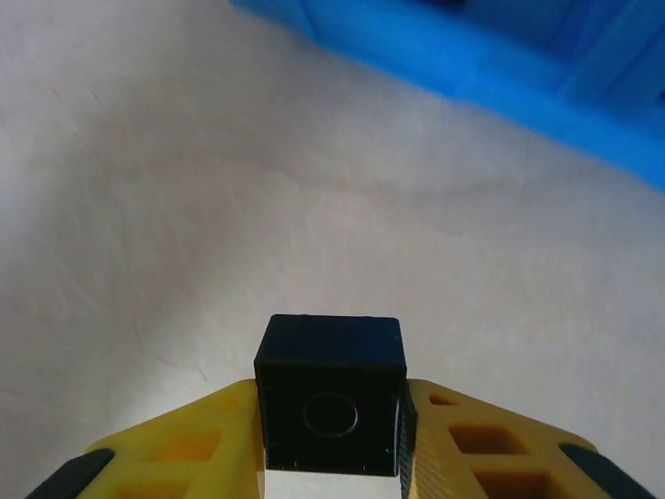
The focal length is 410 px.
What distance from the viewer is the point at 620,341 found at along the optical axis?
0.627ft

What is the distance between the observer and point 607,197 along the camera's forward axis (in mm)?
190

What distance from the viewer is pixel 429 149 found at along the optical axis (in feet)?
0.657

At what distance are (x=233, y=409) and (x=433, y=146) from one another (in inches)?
6.43

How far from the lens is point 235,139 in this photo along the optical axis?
0.702ft

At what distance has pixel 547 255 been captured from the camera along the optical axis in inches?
7.65

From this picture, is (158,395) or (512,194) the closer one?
(512,194)

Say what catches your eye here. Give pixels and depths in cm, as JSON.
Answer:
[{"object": "black brick", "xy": [328, 359], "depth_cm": 8.4}]

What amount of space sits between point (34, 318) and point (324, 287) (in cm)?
17.1

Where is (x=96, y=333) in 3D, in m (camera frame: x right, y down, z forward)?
(-0.131, 0.047, 0.230)

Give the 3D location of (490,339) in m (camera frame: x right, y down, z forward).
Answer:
(0.080, 0.043, 0.199)

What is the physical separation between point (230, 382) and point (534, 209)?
178 millimetres

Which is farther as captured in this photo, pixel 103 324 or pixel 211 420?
pixel 103 324

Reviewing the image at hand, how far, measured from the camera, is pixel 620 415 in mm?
192

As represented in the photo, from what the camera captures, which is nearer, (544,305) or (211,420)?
(211,420)

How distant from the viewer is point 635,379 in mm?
191

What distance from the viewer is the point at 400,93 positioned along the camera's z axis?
7.92 inches

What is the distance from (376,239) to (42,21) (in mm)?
223
